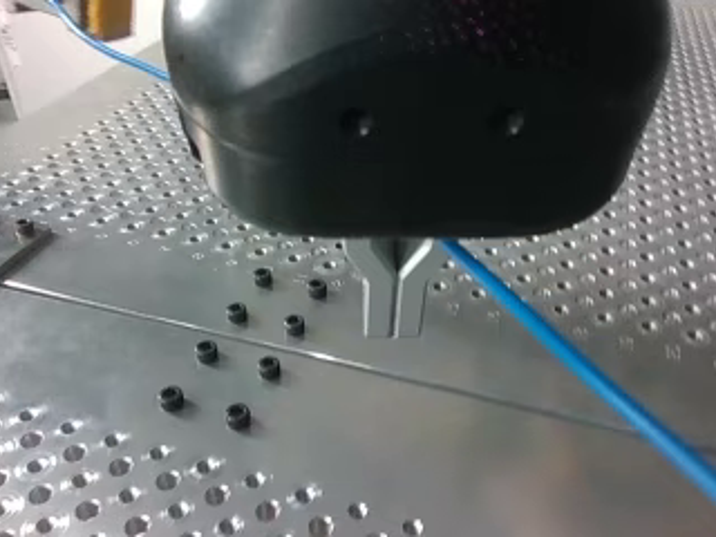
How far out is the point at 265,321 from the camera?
0.323 metres

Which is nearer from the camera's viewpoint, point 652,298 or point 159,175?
point 652,298

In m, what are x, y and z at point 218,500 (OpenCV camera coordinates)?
(-0.050, 0.083, 0.241)

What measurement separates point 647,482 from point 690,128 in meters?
0.342

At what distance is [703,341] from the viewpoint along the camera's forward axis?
317 millimetres

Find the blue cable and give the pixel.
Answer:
(600, 388)

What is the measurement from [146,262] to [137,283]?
0.061 feet

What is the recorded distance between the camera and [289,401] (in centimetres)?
28.1

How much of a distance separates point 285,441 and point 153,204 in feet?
0.677

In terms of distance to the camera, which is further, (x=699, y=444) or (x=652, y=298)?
(x=652, y=298)

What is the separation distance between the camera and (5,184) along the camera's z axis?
431 mm

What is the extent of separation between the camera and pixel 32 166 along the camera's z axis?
17.73 inches

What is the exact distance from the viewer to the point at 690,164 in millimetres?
461

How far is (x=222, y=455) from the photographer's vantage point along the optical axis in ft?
0.845

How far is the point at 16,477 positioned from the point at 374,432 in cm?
13.5

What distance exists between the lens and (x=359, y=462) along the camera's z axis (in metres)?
0.256

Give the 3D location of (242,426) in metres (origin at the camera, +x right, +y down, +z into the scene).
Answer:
(-0.046, 0.063, 0.269)
